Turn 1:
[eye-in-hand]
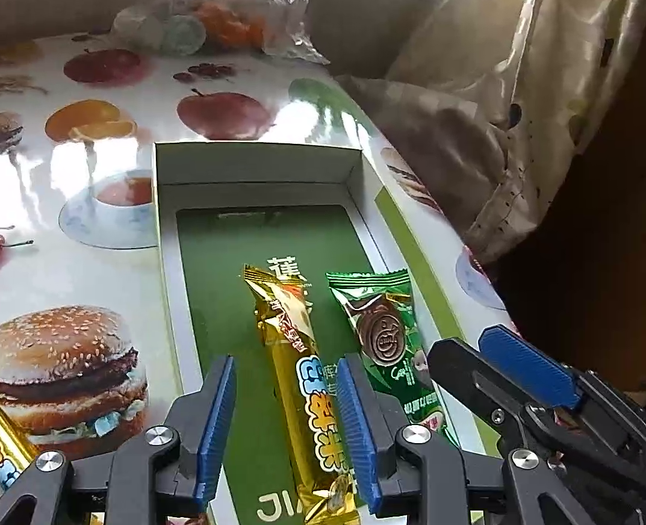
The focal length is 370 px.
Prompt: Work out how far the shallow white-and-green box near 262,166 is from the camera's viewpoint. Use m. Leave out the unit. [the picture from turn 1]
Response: 0.241

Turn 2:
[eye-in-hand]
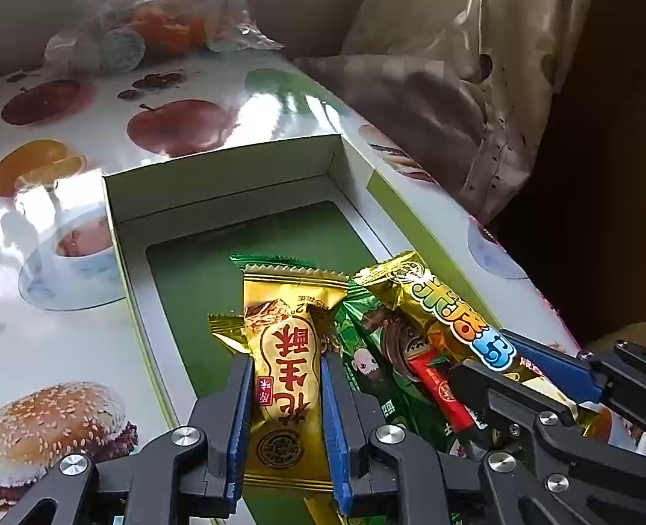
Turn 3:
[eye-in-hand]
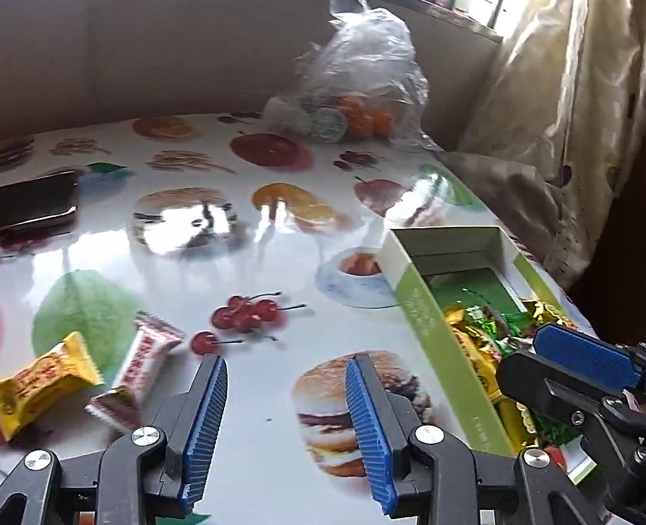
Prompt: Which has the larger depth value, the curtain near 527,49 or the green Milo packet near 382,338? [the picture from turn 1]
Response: curtain

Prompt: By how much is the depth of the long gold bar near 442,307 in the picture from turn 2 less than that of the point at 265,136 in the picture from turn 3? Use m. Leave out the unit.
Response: 0.298

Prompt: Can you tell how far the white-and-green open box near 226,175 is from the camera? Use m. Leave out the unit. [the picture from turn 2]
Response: 0.204

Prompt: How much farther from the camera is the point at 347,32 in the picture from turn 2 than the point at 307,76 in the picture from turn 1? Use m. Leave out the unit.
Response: 0.187

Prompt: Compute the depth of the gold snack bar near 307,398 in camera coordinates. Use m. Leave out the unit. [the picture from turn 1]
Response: 0.153

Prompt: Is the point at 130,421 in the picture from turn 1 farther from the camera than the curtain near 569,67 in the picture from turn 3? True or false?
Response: false

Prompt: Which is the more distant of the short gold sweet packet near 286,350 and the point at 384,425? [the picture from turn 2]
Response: short gold sweet packet near 286,350

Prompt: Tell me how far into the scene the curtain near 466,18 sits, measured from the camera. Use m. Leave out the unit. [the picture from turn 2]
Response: 0.457

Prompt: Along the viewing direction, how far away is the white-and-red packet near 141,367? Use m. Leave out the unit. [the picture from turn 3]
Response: 0.184

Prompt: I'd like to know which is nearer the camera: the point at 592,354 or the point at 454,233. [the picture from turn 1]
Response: point at 454,233

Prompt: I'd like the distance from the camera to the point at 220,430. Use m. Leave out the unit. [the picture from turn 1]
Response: 0.085

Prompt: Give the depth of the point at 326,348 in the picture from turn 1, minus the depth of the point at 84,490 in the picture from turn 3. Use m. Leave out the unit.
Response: 0.143

